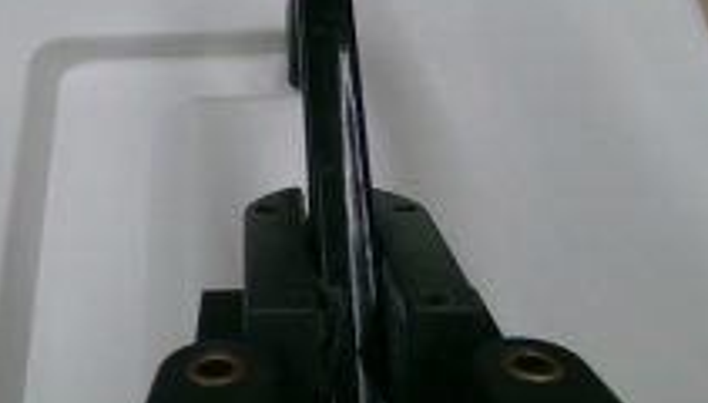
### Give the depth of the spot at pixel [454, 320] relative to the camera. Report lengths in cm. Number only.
7.5

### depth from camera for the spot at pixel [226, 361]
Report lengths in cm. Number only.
7.0

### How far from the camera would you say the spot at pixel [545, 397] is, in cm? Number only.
6.8

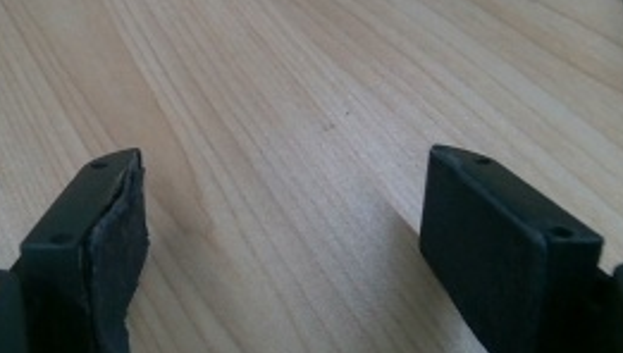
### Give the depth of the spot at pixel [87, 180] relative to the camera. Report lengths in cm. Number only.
7.5

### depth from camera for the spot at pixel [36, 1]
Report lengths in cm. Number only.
13.1

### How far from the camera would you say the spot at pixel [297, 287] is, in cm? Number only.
10.3

